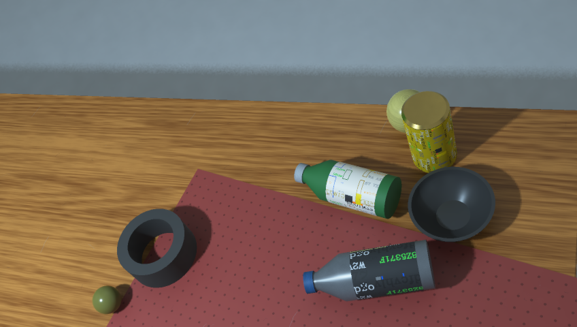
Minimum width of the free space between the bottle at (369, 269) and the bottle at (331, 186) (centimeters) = 5
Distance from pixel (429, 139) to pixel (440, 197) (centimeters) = 10
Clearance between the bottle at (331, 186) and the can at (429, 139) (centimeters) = 4
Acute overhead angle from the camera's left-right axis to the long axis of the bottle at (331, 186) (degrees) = 26
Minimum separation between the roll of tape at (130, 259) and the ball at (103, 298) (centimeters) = 3
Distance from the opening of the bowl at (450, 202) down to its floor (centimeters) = 3
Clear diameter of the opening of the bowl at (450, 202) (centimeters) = 11
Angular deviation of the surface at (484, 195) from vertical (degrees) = 37
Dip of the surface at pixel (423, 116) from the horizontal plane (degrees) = 0
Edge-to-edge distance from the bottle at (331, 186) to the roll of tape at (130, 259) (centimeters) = 18
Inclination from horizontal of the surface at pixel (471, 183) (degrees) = 51
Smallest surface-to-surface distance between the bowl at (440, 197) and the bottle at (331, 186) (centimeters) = 2
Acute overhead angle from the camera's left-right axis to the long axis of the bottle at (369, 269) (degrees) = 2
